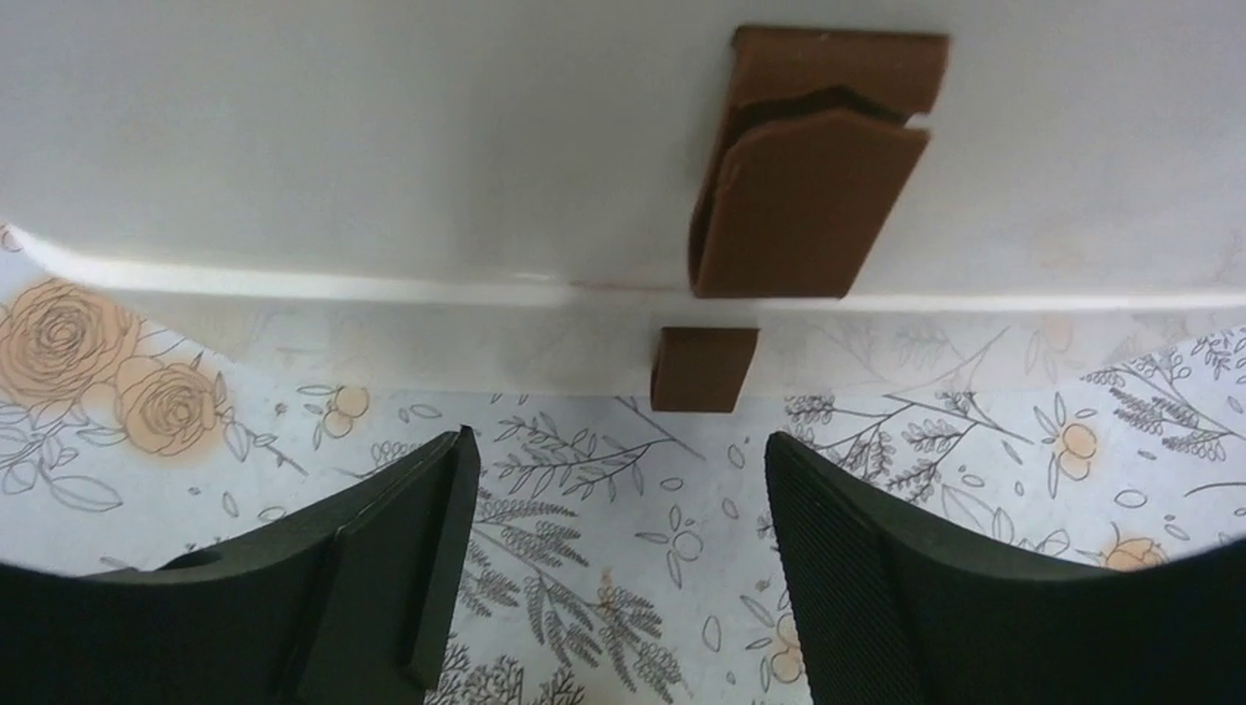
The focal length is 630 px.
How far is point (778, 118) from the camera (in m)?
0.06
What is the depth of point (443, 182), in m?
0.08
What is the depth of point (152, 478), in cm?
17.7
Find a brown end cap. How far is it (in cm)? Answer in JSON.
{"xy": [703, 360], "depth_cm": 13.0}
